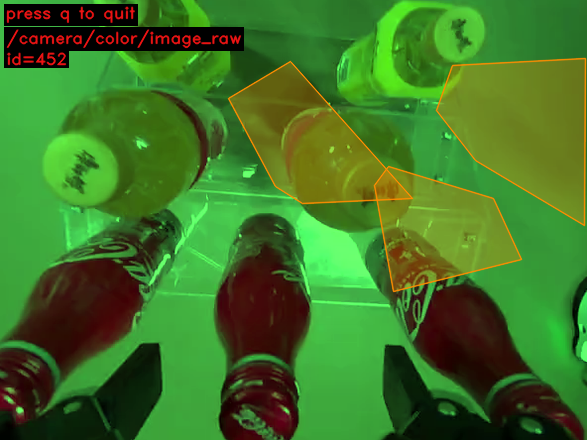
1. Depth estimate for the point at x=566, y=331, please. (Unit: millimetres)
526 millimeters.
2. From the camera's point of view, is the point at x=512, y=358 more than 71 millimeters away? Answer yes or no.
Yes.
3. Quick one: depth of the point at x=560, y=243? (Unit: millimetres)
489 millimeters.
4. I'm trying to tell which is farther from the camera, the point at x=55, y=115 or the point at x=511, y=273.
The point at x=511, y=273.
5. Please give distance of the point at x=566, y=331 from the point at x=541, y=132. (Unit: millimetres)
284 millimeters.
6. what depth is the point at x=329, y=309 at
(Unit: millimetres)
498 millimeters.
